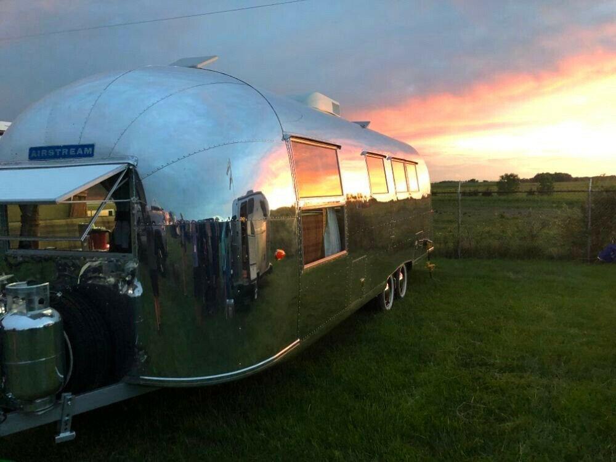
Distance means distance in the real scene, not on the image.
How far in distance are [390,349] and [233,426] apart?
94.2 inches

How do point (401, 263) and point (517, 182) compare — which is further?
point (517, 182)

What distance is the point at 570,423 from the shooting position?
3920 millimetres

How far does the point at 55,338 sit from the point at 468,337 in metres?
4.71

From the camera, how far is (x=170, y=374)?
11.0ft

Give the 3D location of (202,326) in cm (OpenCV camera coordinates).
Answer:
(-72, 66, 335)

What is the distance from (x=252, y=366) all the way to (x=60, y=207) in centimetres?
206

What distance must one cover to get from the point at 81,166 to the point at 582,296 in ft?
26.2

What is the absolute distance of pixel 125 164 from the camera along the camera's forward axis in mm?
3213

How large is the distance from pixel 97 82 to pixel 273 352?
2.47m

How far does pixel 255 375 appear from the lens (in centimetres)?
476

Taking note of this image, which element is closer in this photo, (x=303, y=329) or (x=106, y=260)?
(x=106, y=260)

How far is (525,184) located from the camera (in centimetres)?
2319

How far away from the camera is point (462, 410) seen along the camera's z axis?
4.14m

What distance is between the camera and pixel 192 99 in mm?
3531

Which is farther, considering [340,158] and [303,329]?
[340,158]

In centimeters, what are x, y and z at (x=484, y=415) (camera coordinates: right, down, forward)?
(147, 154, 405)

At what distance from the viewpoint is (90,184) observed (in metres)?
2.95

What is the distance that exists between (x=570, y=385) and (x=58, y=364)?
439 cm

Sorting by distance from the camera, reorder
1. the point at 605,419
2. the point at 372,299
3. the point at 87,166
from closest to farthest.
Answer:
the point at 87,166
the point at 605,419
the point at 372,299

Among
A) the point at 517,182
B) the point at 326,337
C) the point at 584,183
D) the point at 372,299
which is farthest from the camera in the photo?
the point at 517,182

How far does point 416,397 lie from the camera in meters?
4.33

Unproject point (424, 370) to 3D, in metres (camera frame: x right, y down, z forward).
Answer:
(1.19, 1.43, 4.96)
